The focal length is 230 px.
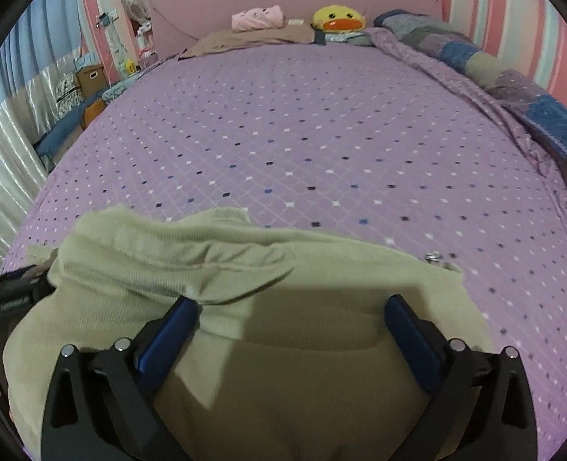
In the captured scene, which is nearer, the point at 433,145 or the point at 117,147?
the point at 433,145

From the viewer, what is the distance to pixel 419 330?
75 millimetres

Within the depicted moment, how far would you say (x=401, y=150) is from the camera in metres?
0.300

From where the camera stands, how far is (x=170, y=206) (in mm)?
269

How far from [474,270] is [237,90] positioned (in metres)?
0.574

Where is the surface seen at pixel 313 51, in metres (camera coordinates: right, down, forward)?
(0.117, -0.719, 0.708)

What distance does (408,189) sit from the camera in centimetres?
25.4

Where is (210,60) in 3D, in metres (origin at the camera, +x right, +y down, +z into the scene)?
(-0.313, -0.714, 0.739)

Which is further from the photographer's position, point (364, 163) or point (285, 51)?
point (285, 51)

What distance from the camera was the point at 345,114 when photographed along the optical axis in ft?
1.193

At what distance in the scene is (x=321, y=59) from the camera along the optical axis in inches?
24.34

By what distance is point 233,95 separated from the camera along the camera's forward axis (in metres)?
0.452

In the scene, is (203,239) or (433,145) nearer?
(203,239)

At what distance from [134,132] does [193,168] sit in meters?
0.288

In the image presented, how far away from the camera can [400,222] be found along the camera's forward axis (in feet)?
0.747

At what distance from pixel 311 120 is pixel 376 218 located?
216mm

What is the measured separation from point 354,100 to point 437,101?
25.6 centimetres
